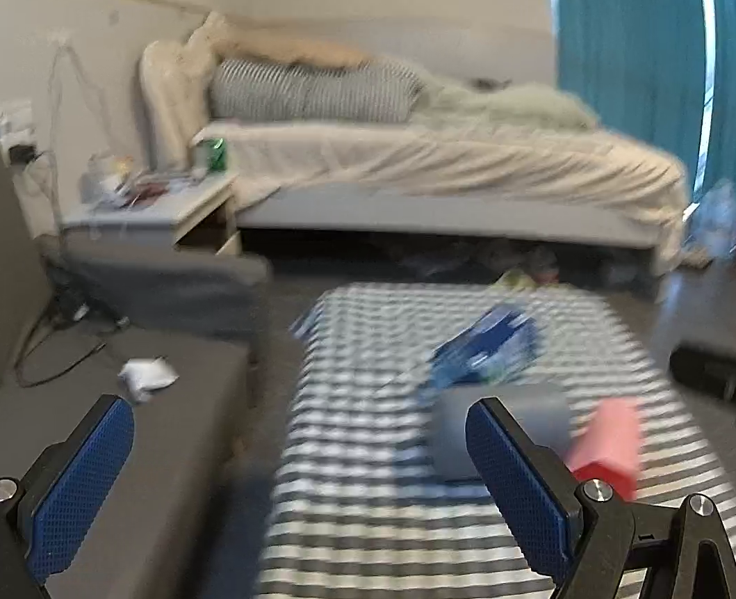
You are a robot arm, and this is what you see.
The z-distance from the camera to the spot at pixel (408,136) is 4.6 feet.
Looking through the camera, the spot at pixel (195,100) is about 4.8 feet away.
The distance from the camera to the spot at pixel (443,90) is 6.1 feet.
